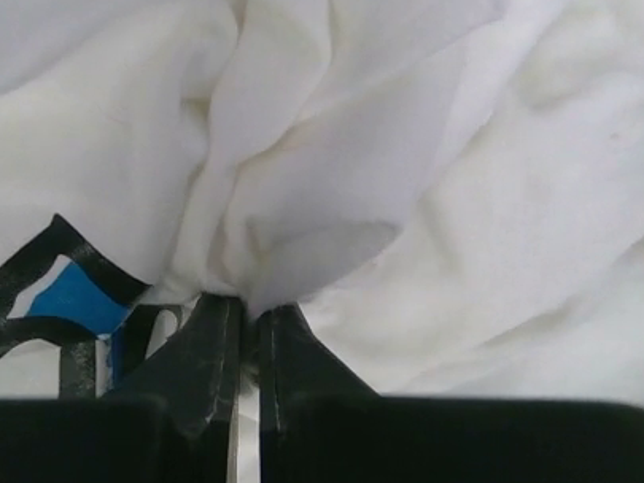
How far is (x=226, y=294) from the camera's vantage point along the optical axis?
0.446 feet

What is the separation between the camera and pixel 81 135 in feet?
0.427

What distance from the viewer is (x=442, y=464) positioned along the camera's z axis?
0.034 meters

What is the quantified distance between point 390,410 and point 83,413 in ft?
0.059

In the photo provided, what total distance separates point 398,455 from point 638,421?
0.014 m

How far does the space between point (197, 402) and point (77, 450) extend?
1.74 inches

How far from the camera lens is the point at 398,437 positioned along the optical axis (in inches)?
1.37

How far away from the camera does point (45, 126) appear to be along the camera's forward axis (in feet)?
0.420

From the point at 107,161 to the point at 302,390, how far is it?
0.246 feet

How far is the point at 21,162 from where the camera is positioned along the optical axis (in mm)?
128

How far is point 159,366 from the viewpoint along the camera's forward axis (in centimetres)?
9.1

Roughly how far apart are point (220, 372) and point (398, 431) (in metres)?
0.060

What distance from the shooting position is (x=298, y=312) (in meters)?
0.121

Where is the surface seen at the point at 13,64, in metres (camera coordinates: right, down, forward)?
(-0.064, -0.037, 0.122)

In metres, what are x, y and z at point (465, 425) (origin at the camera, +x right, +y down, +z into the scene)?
(0.008, 0.010, 0.035)

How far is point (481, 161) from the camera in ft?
0.514

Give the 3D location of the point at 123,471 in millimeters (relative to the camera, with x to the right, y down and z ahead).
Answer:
(-12, 14, 38)
